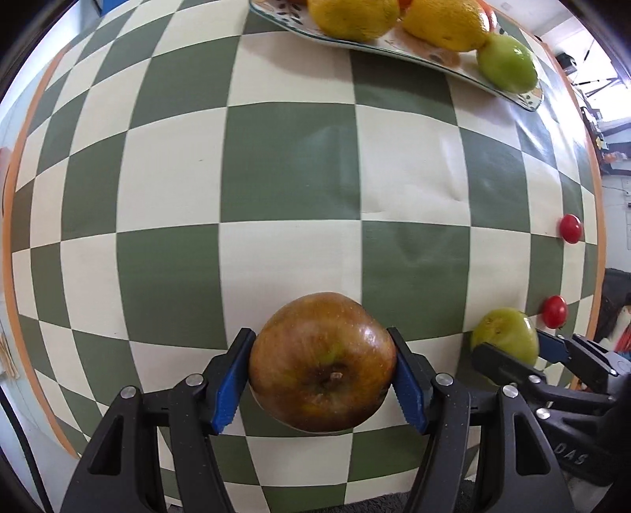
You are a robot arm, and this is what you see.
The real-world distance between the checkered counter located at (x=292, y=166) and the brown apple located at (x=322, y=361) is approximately 10.2 centimetres.
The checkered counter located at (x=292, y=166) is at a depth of 12.7 centimetres.
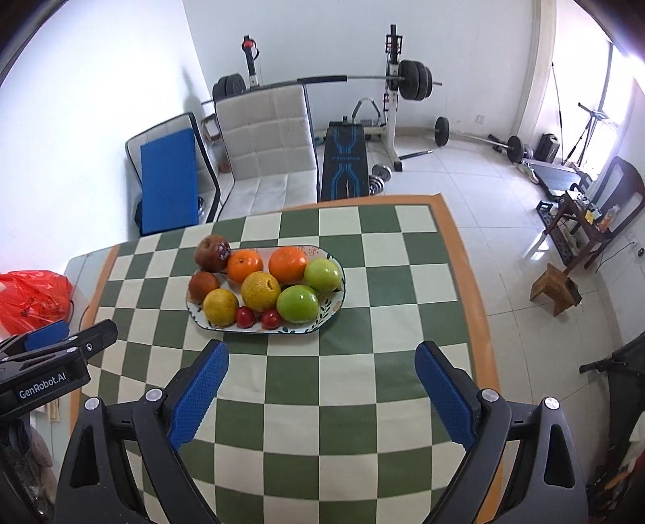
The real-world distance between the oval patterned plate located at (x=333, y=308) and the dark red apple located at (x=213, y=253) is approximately 21.6 centimetres.
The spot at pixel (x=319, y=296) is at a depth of 40.1 centimetres.
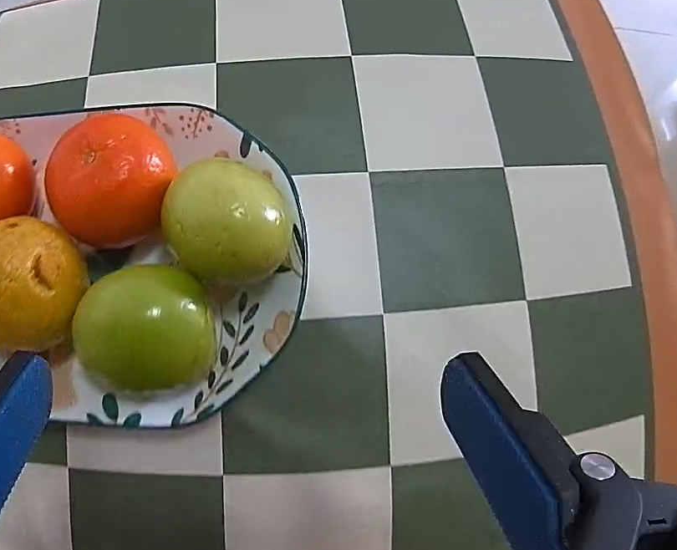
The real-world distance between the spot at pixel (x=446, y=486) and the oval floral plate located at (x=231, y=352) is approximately 12.8 centimetres.
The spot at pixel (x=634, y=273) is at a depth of 27.7 centimetres.
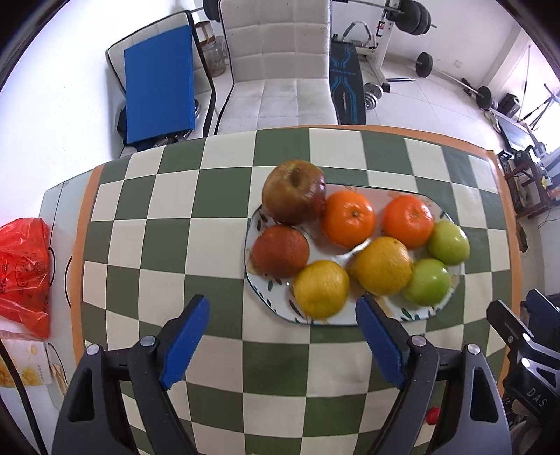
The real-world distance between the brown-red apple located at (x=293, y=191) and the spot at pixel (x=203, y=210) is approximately 14.4 centimetres.
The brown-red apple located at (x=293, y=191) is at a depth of 19.1 centimetres.
